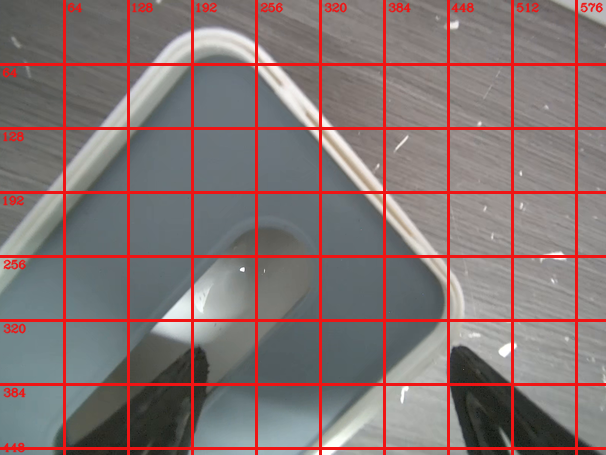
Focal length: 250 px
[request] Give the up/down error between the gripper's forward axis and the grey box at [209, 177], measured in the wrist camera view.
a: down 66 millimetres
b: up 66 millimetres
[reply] b
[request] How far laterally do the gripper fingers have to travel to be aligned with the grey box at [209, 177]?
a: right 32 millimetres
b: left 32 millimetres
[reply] b
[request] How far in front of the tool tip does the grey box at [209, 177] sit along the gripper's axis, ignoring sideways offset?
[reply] 6 millimetres.
